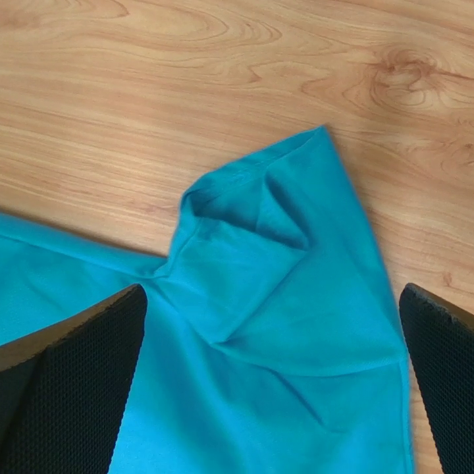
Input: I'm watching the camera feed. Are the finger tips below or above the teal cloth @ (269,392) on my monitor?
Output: above
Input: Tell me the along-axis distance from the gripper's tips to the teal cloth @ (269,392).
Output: 0.8 inches
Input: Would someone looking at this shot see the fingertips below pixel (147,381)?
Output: no
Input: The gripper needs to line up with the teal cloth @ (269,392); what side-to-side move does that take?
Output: left 0.2 inches
